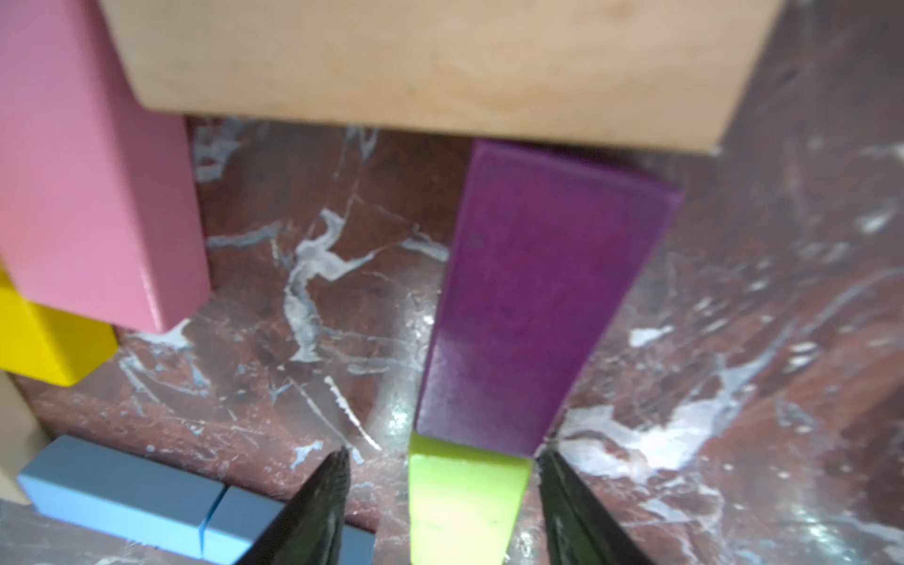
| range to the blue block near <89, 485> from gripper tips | 12.8 centimeters |
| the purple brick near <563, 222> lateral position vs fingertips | Right: 1.7 centimeters |
